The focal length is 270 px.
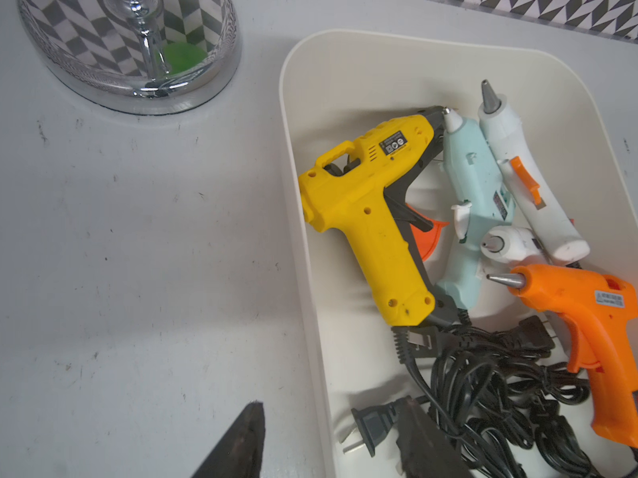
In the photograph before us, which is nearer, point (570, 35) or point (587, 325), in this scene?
point (587, 325)

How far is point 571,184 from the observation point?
0.253 meters

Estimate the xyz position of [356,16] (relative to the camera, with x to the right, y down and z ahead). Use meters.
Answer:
(0.041, -0.230, 0.304)

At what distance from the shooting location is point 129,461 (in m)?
0.154

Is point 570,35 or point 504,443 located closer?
point 504,443

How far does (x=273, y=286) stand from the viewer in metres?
0.202

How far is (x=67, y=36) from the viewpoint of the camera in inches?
7.27

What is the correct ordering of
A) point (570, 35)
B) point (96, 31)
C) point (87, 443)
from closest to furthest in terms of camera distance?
point (87, 443) < point (96, 31) < point (570, 35)

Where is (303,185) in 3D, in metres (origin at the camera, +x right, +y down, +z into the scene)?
(-0.011, -0.033, 0.182)

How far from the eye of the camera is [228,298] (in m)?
0.191

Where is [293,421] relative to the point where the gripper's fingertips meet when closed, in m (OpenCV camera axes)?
(-0.014, 0.067, 0.090)

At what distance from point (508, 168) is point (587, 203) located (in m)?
0.084

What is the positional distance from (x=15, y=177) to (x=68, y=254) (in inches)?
2.50

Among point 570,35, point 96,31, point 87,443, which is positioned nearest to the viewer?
point 87,443

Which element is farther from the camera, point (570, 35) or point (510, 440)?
point (570, 35)

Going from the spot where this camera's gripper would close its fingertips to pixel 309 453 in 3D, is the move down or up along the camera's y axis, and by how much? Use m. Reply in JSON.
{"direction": "down", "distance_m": 0.086}

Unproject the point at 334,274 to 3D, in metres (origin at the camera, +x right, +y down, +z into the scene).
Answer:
(0.012, 0.028, 0.218)

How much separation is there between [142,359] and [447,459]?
0.182 m

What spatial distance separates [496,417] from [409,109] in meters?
0.238

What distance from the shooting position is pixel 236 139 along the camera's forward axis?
0.733ft

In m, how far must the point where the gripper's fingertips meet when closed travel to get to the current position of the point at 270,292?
0.112

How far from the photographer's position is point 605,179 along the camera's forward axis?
0.767ft

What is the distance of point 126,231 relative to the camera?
0.602ft

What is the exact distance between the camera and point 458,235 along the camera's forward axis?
227 mm

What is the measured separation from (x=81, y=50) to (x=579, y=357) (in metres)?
0.411

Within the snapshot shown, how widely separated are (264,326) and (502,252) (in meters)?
0.180

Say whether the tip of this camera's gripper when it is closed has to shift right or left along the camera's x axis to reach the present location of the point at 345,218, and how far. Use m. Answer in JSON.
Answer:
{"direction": "right", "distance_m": 0.022}
